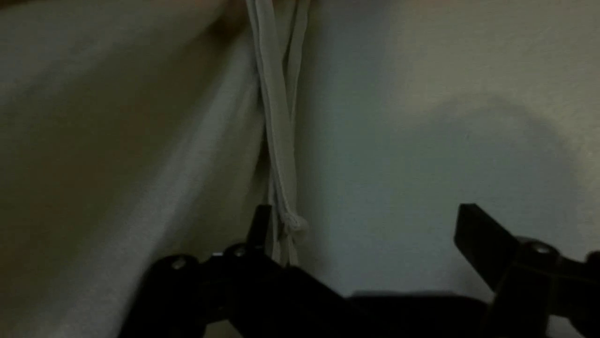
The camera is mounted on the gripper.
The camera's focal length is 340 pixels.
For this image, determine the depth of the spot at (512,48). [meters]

Looks like 0.310 meters.

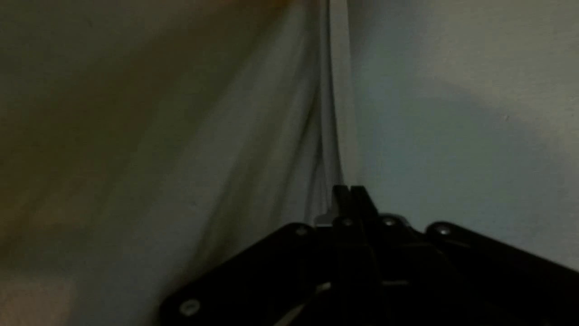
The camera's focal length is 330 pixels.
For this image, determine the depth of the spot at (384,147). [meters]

Looks like 0.289 meters.

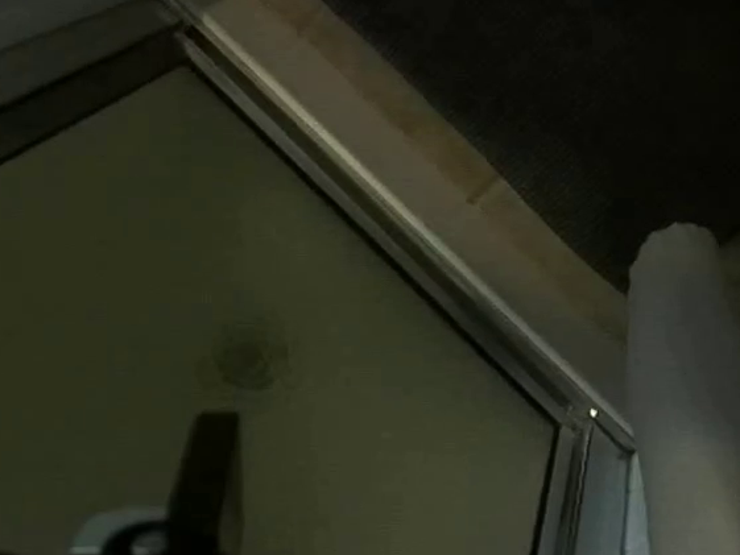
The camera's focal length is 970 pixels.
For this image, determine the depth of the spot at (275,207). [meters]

Looks like 1.010 meters.

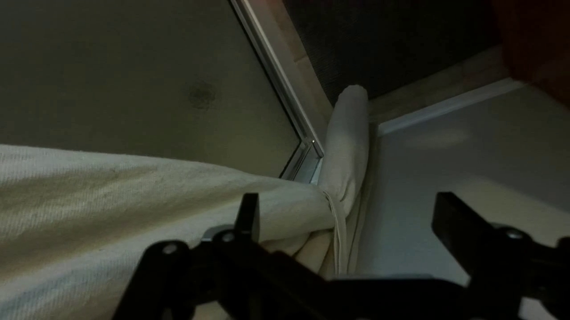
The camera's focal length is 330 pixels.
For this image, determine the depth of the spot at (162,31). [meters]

Looks like 0.696 meters.

